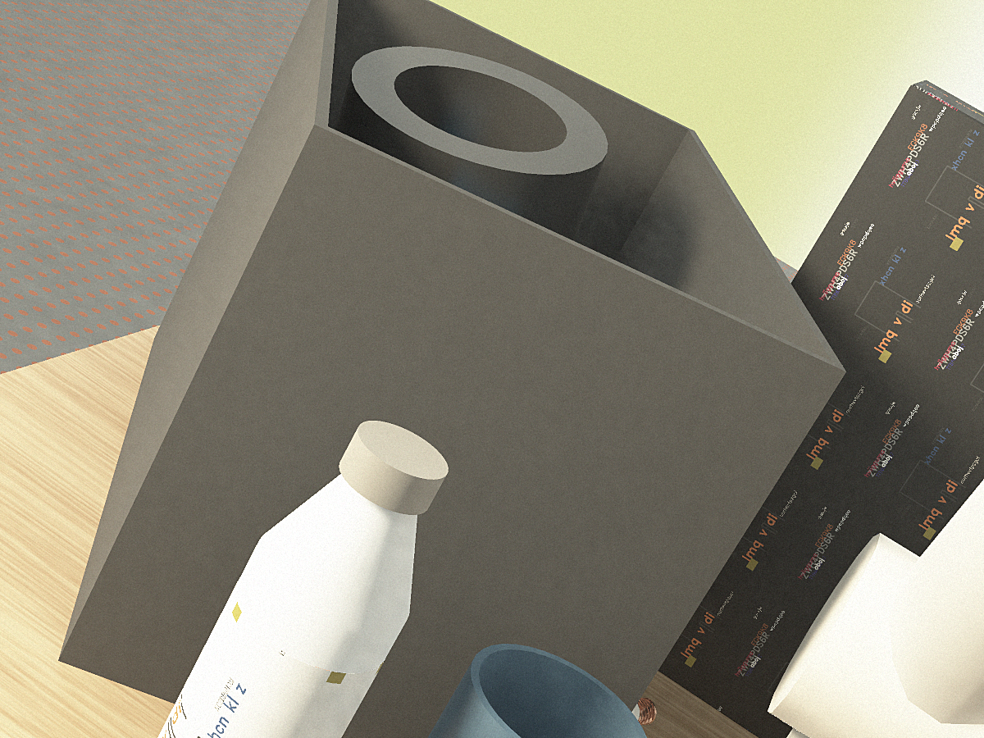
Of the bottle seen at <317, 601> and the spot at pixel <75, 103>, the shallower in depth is the bottle seen at <317, 601>.
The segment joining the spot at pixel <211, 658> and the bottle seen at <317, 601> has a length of 4.6 centimetres.
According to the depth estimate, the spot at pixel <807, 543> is 79.2 centimetres from the camera.
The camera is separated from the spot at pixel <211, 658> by 52.4 centimetres.
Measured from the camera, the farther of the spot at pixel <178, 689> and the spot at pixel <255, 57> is the spot at pixel <255, 57>.
